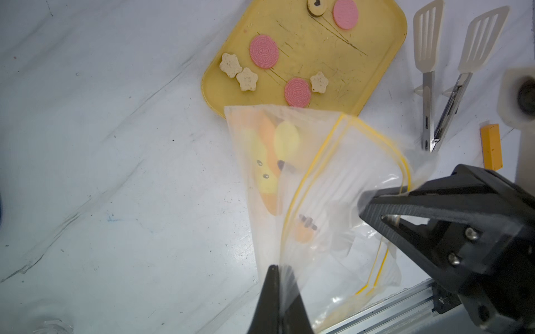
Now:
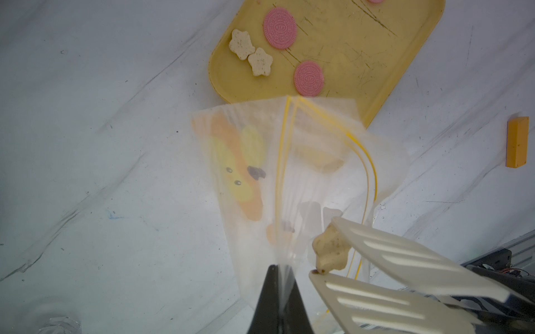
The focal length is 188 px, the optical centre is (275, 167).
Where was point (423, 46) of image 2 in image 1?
[392, 63]
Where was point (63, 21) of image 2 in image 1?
[80, 49]
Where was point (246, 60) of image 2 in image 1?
[234, 78]
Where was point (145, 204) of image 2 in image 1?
[141, 207]
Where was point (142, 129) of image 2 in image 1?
[142, 138]
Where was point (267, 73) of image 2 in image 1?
[253, 88]
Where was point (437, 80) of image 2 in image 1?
[408, 93]
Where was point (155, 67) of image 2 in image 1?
[155, 85]
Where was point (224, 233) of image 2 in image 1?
[215, 235]
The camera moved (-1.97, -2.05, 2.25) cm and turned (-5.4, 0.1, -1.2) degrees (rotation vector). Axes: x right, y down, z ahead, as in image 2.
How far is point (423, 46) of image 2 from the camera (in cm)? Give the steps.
Same point in image 1: (392, 63)
Lens distortion: small, but non-square pixels can throw off triangulation
Estimated depth ~ 28.7 cm
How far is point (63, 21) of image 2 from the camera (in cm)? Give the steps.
Same point in image 1: (80, 49)
Lens distortion: small, but non-square pixels can throw off triangulation
Estimated depth ~ 18.6 cm
